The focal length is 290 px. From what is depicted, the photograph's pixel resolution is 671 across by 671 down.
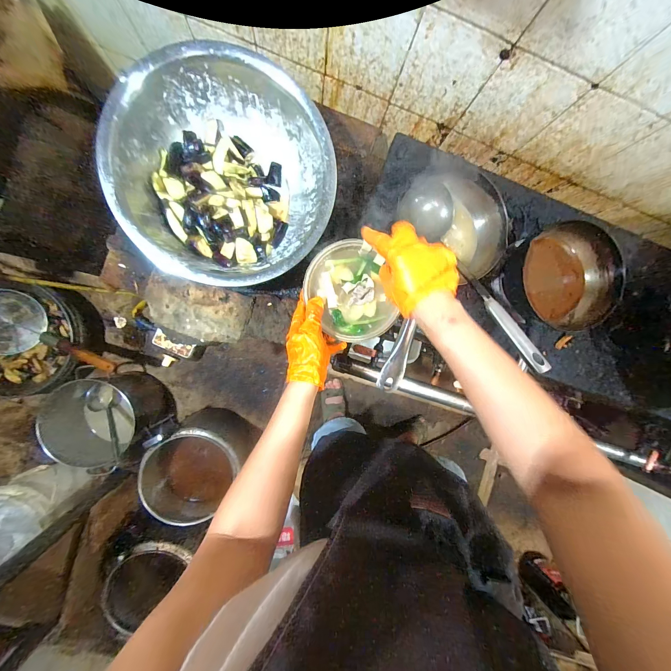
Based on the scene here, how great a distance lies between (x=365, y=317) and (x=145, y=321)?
0.544m

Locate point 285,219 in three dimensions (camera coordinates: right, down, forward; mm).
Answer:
(-114, -264, 667)

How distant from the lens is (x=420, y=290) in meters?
0.357

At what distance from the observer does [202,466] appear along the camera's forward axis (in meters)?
1.290

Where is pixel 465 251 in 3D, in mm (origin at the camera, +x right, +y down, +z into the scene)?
(249, -160, 560)

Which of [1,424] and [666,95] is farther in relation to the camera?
[1,424]

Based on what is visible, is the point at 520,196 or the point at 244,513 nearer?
the point at 244,513

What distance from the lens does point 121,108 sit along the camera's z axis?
492mm

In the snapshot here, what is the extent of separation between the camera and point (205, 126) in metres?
0.617

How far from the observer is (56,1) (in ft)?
2.286

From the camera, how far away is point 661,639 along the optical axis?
0.188 m

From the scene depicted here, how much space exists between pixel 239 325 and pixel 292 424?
35.7cm

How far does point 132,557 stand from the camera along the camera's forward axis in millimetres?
1170

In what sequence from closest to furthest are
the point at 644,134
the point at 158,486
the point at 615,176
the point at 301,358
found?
the point at 301,358 < the point at 644,134 < the point at 615,176 < the point at 158,486

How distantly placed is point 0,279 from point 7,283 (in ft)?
0.150

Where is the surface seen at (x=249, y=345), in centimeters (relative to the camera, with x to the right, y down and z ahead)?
(-41.9, 5.1, 143.7)

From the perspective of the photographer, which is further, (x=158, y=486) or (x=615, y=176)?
(x=158, y=486)

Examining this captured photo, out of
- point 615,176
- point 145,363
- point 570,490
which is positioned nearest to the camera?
point 570,490

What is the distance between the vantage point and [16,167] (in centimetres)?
101.9

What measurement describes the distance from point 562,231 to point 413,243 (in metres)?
0.442

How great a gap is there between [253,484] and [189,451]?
1089 mm

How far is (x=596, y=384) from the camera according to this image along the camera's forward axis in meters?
0.678

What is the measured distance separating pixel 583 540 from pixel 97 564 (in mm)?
1546
